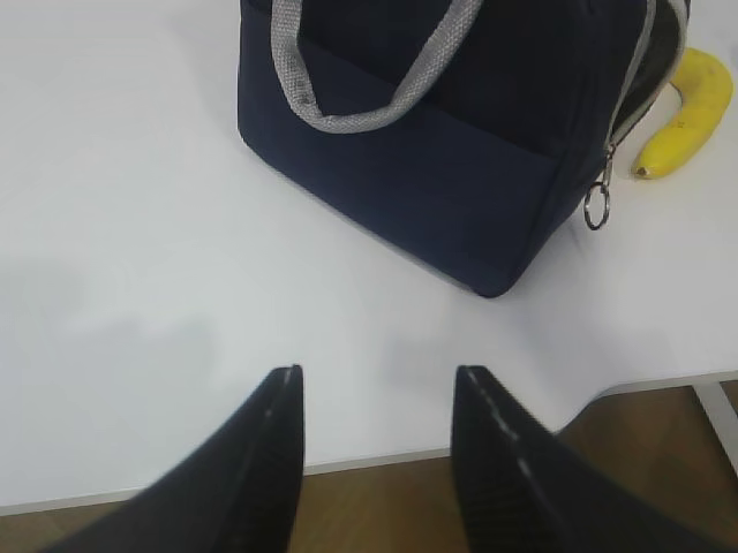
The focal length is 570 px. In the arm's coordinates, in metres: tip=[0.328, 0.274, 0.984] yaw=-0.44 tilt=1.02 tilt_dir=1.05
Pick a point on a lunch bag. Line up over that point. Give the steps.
Lunch bag: at (461, 127)
Going straight down, the gripper lands: below the image
Gap right in the image ≈ 0.050 m
Gap up in the image ≈ 0.167 m
Image right, in the arm's axes = (cos(yaw), sin(yaw)) = (cos(-0.44), sin(-0.44)) = (0.905, -0.426)
Image up, in the arm's axes = (-sin(yaw), cos(yaw)) = (0.426, 0.905)
Move = gap right × image right + gap up × image up = 0.050 × (0.905, -0.426) + 0.167 × (0.426, 0.905) = (0.116, 0.130) m
Target = tip + move = (0.328, 0.274) + (0.116, 0.130) = (0.444, 0.404) m
Length of the move = √(0.116² + 0.130²) = 0.174 m
Lined up already (within 0.02 m)? 0.174 ≥ 0.02, so no
